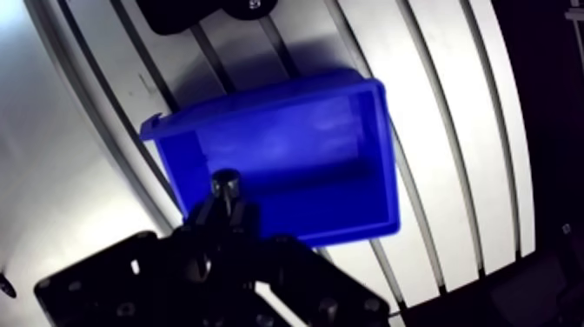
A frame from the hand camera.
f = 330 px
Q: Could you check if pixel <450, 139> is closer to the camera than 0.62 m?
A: yes
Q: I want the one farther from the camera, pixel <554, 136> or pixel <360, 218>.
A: pixel <554, 136>
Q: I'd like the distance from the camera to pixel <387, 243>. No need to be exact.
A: 0.31 m
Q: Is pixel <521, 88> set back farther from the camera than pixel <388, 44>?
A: yes
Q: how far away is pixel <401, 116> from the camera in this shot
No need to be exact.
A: 0.25 m
